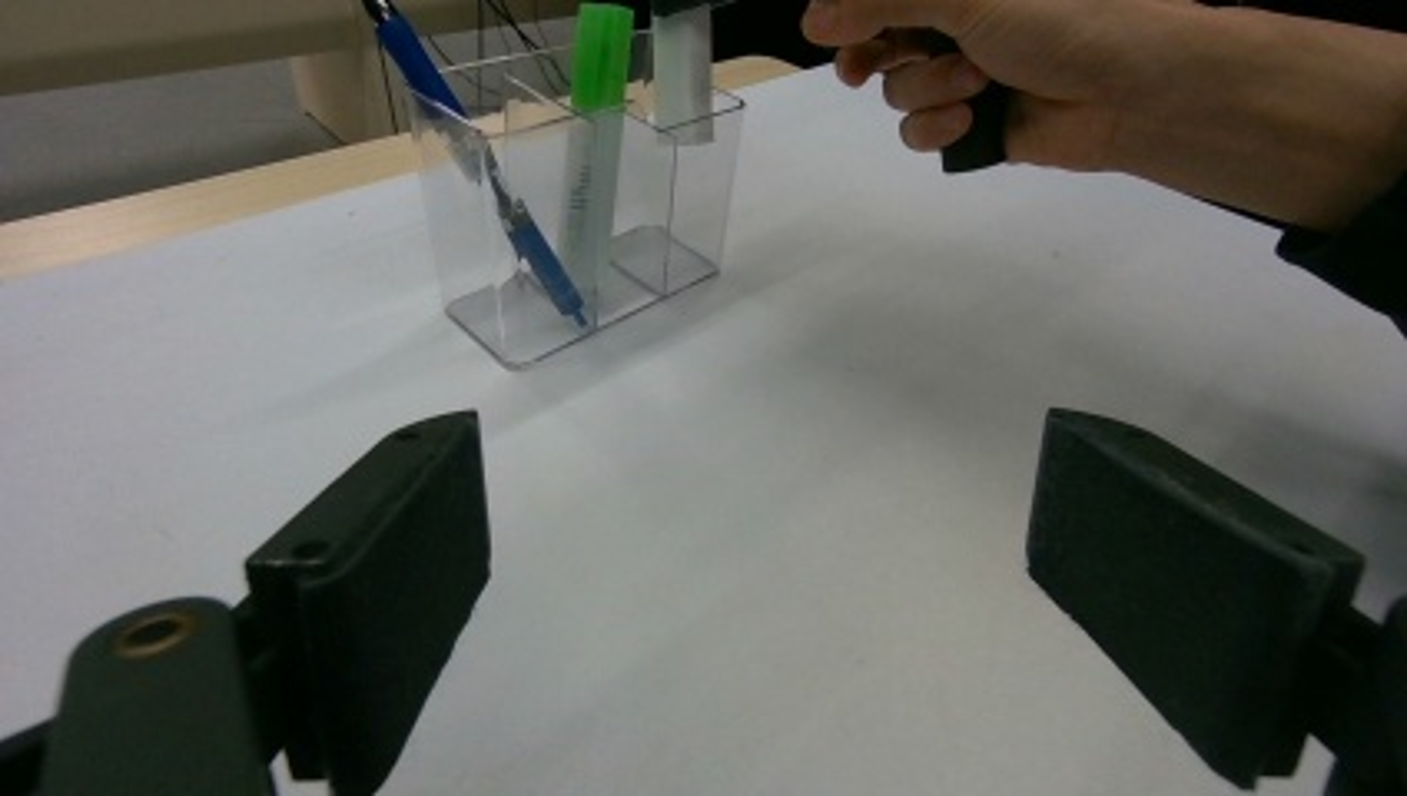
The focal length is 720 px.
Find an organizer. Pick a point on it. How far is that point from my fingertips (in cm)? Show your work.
Where the fingertips would meet: at (764, 446), depth ≈ 11.4 cm
Organizer: at (632, 240), depth ≈ 30.2 cm
Forward = object depth − fingertip depth = 30.2 − 11.4 = 18.8 cm
Right of the fingertips ≈ -3.9 cm
Down from the fingertips ≈ -7.4 cm
Straight-line distance = √(forward² + right² + down²) = √(18.8² + (-3.9)² + (-7.4)²) = 20.6 cm
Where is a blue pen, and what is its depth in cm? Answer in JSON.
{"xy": [396, 38], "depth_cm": 24.5}
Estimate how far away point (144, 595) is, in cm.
21.0
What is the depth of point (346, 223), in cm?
36.7
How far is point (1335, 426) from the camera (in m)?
0.323
